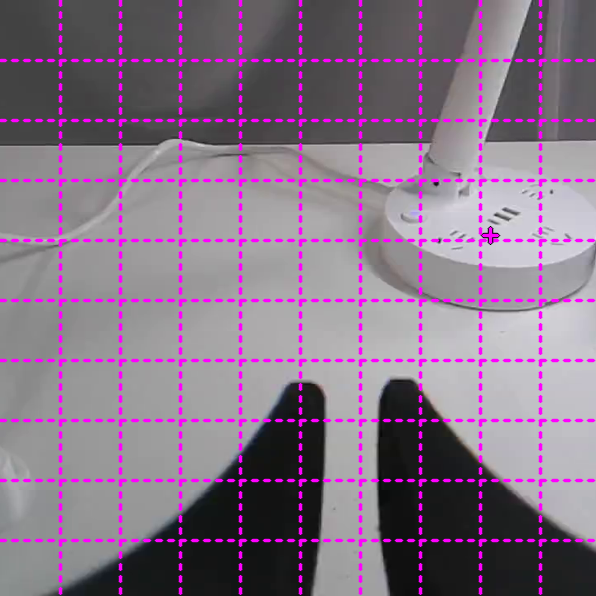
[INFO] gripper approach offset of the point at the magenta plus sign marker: 13 inches
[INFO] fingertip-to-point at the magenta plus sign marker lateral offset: 4 inches to the right
